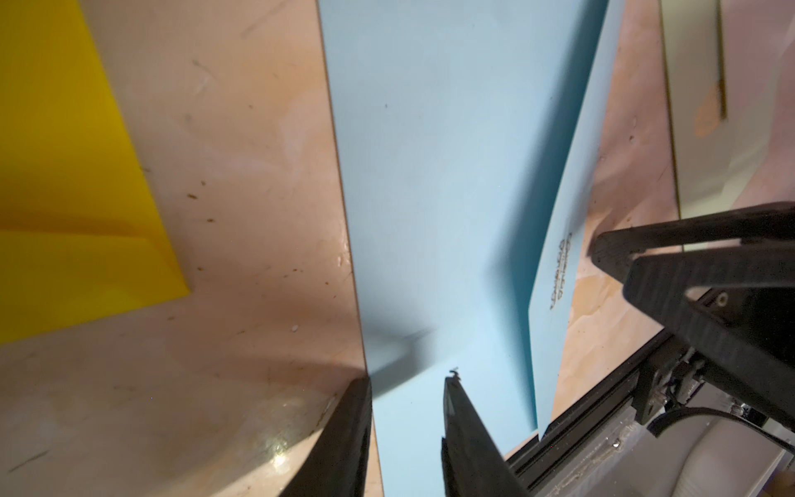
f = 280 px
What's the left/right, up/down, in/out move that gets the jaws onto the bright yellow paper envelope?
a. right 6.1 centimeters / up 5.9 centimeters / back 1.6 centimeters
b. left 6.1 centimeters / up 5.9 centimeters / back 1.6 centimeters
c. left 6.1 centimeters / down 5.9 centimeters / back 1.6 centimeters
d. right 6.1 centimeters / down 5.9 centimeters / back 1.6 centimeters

b

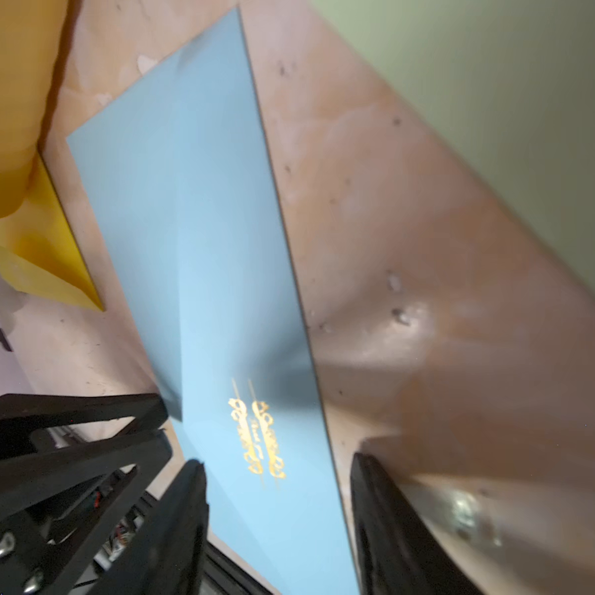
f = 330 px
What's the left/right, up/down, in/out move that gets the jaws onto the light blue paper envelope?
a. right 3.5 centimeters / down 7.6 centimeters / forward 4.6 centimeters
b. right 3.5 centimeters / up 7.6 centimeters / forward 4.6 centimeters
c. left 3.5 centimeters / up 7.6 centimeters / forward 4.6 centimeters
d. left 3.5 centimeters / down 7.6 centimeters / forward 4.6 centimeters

c

